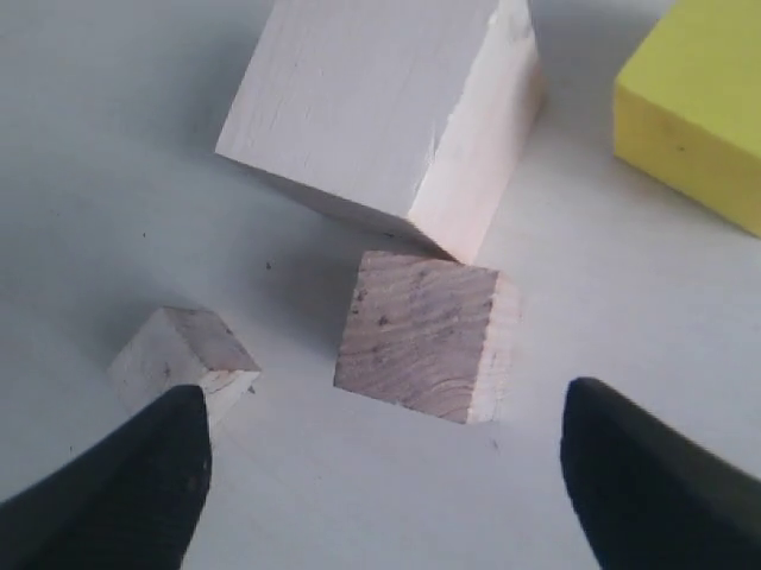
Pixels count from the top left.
Is the medium cube within 40 mm of the gripper's line of approach? Yes or no?
Answer: yes
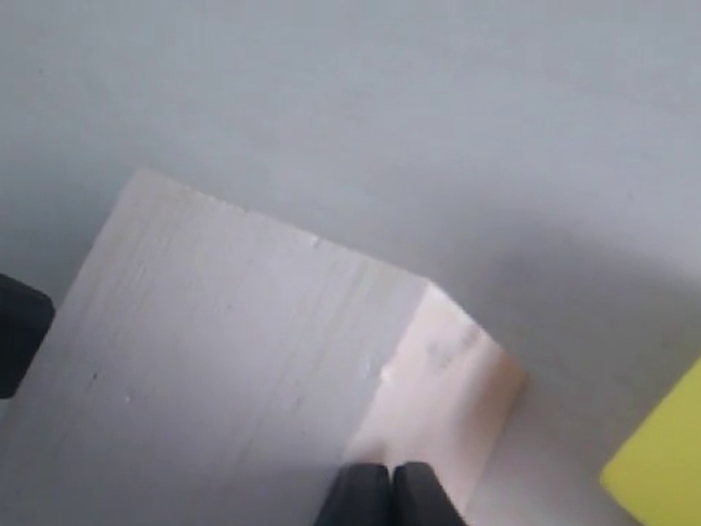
Is the large pale wooden cube within 14 mm of the gripper's line of approach? Yes or no?
Answer: no
